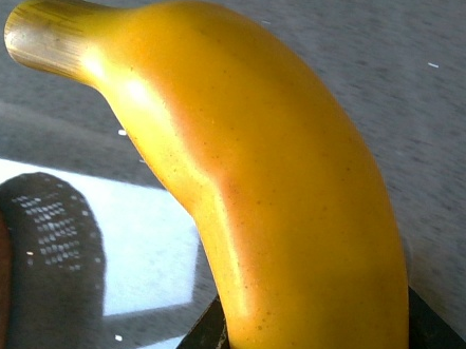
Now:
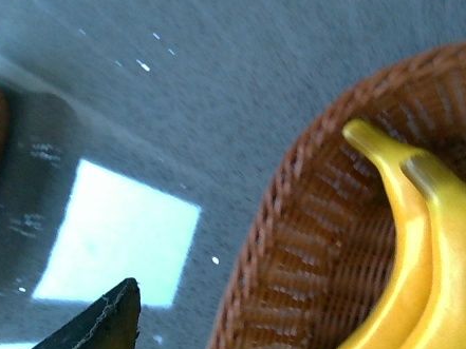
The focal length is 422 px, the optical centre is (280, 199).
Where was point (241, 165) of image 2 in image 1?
hidden
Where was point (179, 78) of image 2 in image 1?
hidden
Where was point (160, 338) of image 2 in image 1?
out of view
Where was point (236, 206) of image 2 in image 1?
out of view
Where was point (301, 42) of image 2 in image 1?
[412, 132]
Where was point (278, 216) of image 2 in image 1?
out of view
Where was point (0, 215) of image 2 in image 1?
out of view
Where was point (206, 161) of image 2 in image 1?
hidden
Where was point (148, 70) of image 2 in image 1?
hidden
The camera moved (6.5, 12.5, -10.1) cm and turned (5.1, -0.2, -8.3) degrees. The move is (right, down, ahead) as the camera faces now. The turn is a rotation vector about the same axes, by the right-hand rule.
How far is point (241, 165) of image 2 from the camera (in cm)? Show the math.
In image 1: hidden, so can't triangulate
Depth by eye: about 33.9 cm
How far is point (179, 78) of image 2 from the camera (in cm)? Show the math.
In image 1: hidden, so can't triangulate
Depth by eye: about 39.4 cm
